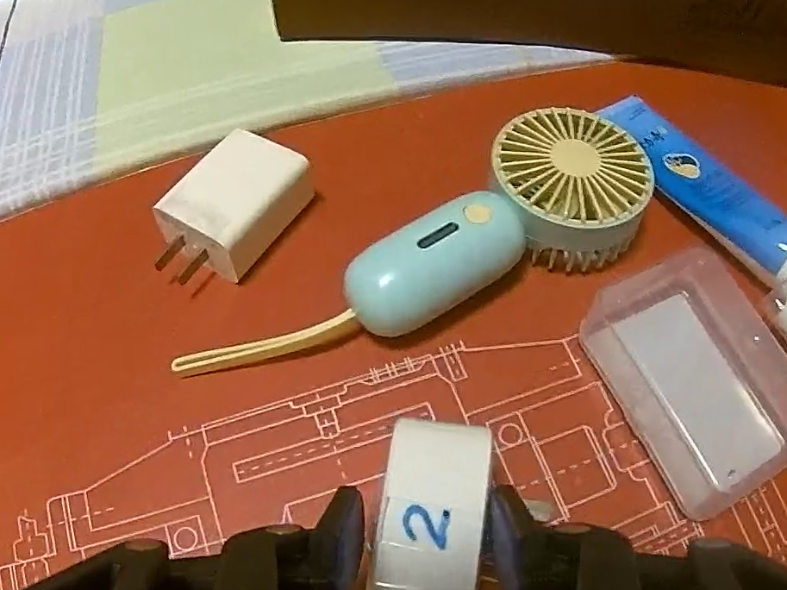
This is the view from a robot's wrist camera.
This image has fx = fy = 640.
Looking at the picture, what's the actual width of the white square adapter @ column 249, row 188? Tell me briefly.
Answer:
About 5.7 cm.
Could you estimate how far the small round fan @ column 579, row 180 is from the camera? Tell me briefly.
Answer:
22.6 cm, roughly.
